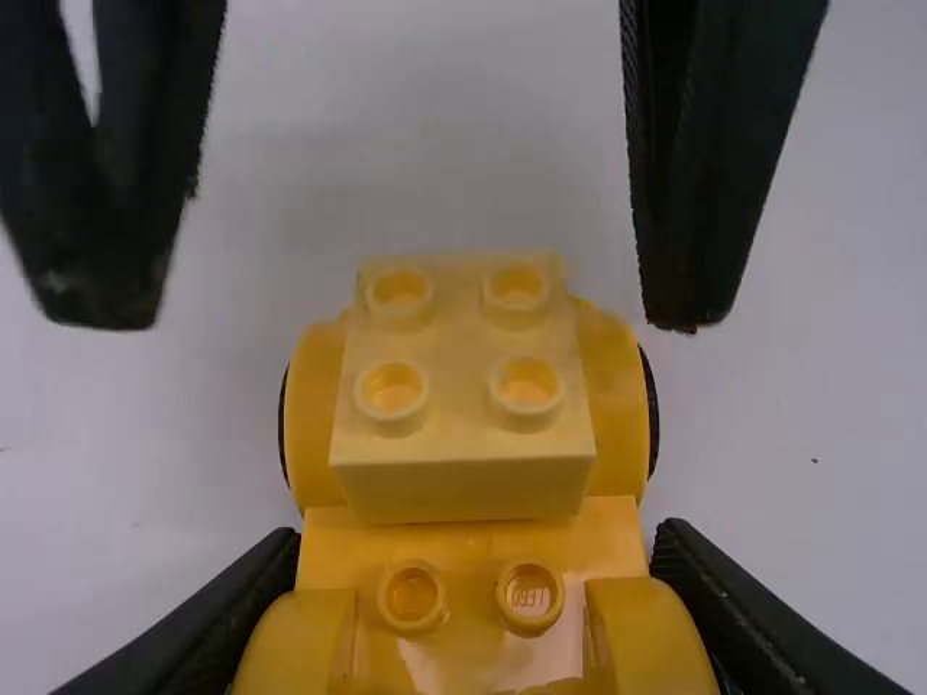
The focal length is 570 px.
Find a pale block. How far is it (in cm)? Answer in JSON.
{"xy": [464, 485], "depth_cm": 7.0}
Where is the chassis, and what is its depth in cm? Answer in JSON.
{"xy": [464, 545], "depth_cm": 7.7}
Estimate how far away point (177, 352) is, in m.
0.127
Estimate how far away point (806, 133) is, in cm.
16.5
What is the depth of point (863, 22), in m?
0.199
